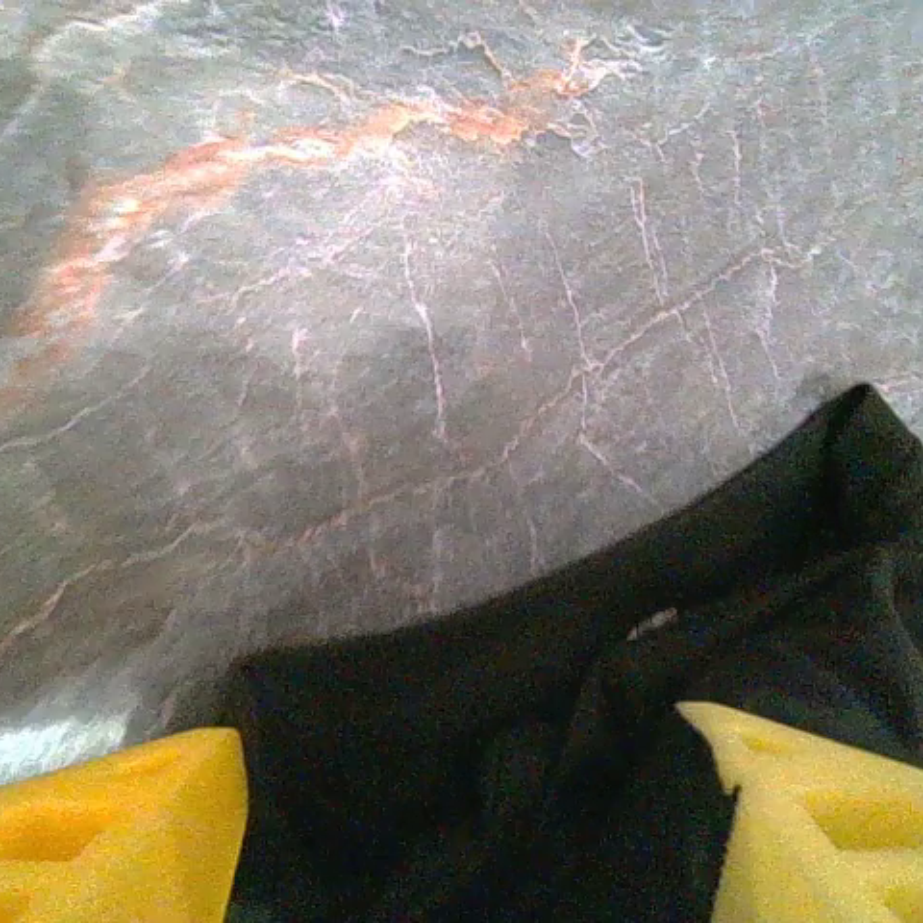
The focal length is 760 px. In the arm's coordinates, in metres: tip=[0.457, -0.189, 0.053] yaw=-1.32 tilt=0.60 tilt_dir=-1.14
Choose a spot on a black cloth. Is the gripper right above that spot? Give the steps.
Black cloth: at (481, 764)
Going straight down, the gripper lands at: (331, 622)
Offset right in the image: about 0.021 m
Offset up in the image: about -0.030 m
Image right, in the arm's axes = (cos(yaw), sin(yaw)) = (cos(-1.32), sin(-1.32)) = (0.248, -0.969)
Image up, in the arm's axes = (-sin(yaw), cos(yaw)) = (0.969, 0.248)
Move = offset right * image right + offset up * image up = 0.021 * (0.248, -0.969) + (-0.030) * (0.969, 0.248) = (-0.024, -0.028) m
Goal = tip + move = (0.457, -0.189) + (-0.024, -0.028) = (0.433, -0.217) m
Distance to move = sqrt((-0.024)^2 + (-0.028)^2) = 0.037 m
Lined up (within 0.02 m)? 0.037 >= 0.02, so no
